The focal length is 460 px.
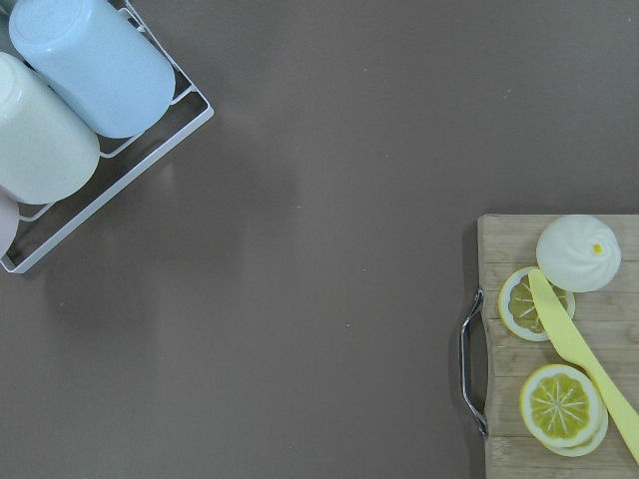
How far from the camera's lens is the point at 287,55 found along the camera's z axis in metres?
0.42

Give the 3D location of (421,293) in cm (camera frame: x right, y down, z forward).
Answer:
(8.5, 4.3, 38.8)

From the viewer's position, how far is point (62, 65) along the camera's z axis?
0.27m

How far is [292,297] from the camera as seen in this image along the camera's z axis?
0.39 m

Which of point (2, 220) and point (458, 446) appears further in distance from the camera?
point (458, 446)

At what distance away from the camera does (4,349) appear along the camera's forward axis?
40.0cm

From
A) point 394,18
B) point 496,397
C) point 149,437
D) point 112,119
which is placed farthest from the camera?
point 394,18

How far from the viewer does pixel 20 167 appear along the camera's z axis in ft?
0.94

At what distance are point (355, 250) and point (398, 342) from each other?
0.08 metres

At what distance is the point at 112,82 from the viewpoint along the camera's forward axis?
0.29 metres

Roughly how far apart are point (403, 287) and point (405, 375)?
0.07 metres

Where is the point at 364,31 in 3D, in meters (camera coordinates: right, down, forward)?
(0.041, -0.191, 0.421)

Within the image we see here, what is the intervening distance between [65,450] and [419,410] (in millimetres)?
296

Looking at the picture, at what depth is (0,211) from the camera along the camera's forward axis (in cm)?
31.4

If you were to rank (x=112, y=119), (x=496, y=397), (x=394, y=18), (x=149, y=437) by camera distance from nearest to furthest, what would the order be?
(x=112, y=119), (x=496, y=397), (x=149, y=437), (x=394, y=18)

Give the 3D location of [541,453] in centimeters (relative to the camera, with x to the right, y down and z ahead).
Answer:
(16.8, 16.1, 35.2)

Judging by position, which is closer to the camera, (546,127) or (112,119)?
(112,119)

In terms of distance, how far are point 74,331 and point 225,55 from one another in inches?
10.98

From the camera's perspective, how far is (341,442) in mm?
376

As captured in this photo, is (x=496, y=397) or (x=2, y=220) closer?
(x=2, y=220)

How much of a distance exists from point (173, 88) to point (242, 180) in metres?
0.10

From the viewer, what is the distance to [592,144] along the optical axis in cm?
39.8

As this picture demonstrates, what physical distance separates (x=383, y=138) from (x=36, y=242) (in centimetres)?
32.0
